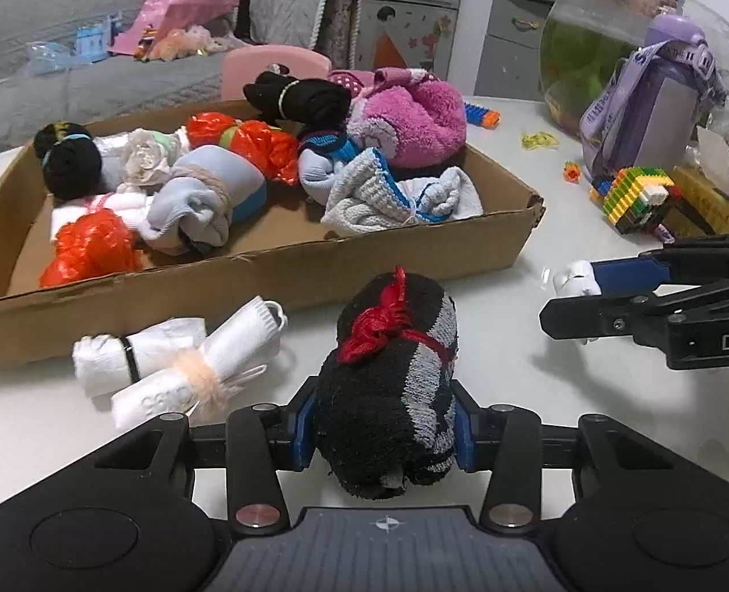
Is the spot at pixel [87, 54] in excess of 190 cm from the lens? No
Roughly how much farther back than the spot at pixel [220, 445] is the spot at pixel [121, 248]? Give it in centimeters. The gap is 9.0 cm.
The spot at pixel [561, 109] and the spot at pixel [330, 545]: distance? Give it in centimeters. My estimate is 61.5 cm.
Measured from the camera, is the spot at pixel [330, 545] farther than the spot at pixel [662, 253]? No
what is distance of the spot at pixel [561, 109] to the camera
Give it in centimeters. 51.6 cm or so.
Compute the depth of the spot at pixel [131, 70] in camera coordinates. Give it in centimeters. The depth is 90.3 cm.
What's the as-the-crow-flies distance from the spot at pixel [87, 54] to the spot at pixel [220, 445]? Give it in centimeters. Straight line: 144.6 cm.
